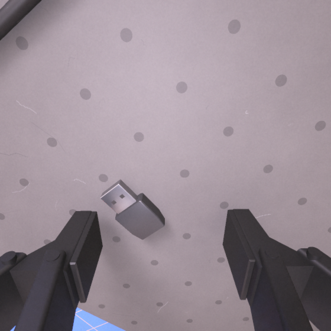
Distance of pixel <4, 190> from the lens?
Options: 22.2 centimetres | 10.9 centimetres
10.9 centimetres
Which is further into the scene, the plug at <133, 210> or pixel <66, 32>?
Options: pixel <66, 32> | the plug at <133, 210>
the plug at <133, 210>
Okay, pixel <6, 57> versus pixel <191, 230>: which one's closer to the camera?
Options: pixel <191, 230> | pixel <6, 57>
pixel <6, 57>
